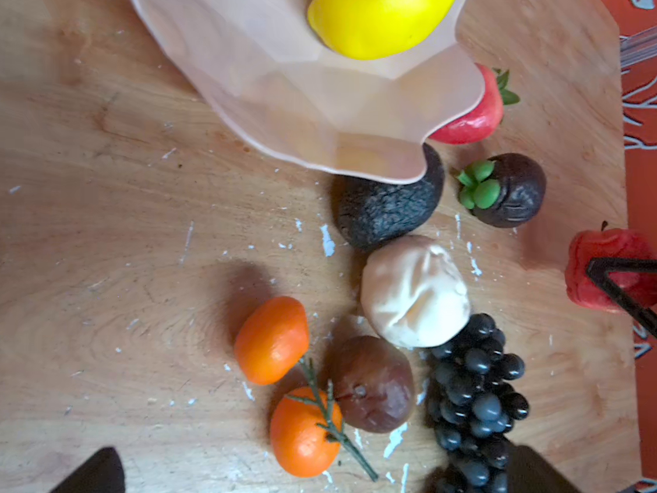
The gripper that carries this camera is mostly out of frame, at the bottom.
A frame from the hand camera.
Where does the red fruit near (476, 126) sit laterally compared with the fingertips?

132 mm to the right

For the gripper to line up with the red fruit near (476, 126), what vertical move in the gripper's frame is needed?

26 mm up

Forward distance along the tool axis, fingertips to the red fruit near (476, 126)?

254 mm

